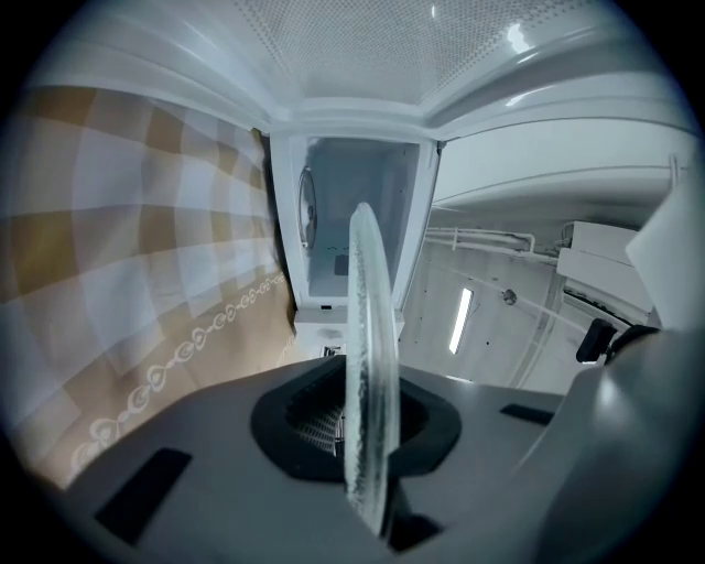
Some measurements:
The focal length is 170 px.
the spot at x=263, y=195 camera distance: 0.21 m
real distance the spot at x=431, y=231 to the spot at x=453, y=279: 1.35 m
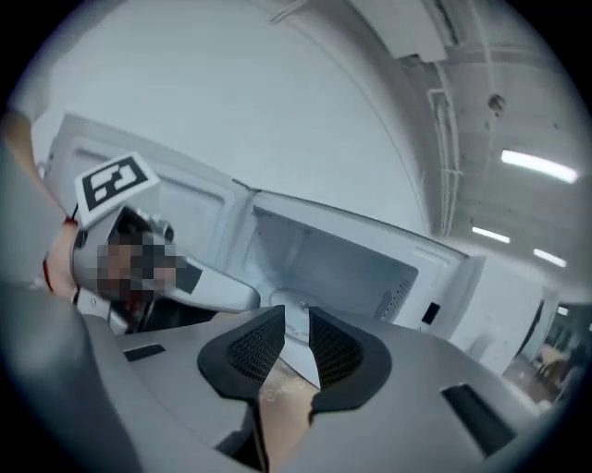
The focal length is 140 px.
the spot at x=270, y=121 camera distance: 0.54 m
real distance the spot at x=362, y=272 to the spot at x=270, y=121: 0.74 m
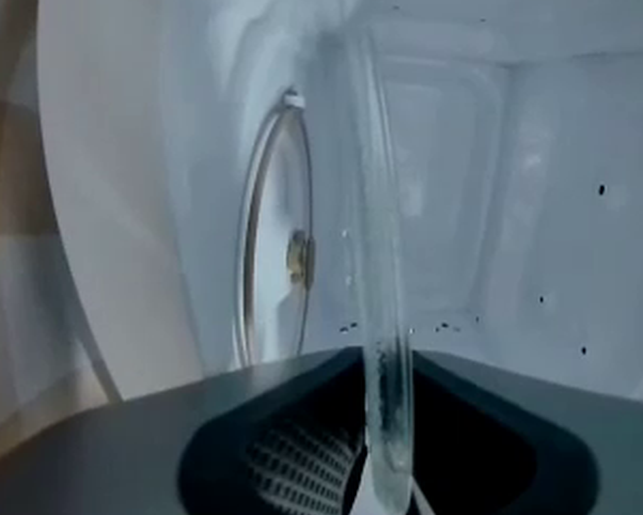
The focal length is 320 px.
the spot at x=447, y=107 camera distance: 0.26 m
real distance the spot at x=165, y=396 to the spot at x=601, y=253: 0.23 m
